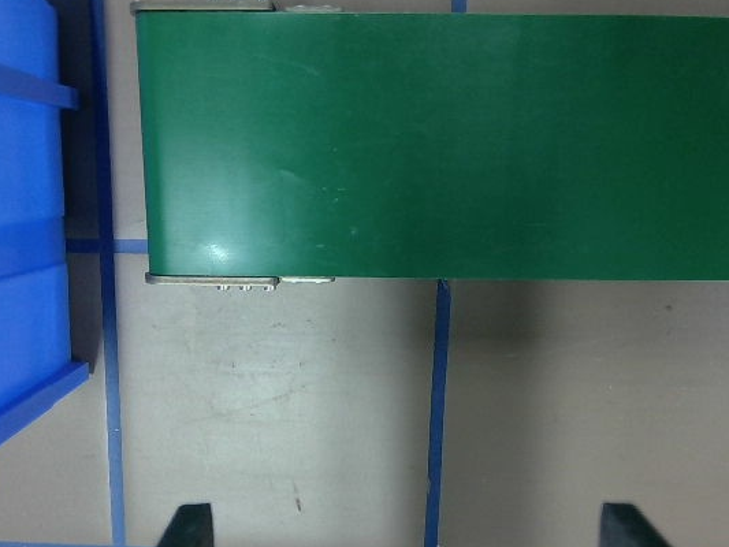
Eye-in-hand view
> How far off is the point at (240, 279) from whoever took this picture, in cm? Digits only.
38.2
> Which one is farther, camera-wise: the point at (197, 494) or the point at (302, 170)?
point at (197, 494)
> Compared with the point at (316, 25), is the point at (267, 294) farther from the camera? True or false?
True
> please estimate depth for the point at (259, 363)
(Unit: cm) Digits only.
46.0
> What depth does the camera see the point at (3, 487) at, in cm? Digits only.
47.7
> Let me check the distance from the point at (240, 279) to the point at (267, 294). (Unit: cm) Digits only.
7.2
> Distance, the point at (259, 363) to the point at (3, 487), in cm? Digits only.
22.1
